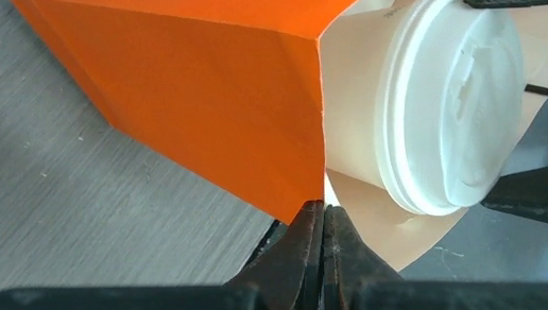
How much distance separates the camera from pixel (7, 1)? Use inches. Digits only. 12.9
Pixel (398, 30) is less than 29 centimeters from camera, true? Yep.
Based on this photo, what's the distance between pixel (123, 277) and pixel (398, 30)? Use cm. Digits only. 30.4
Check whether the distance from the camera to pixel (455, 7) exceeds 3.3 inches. Yep.
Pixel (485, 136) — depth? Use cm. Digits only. 17.0
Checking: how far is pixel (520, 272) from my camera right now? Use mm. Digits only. 636
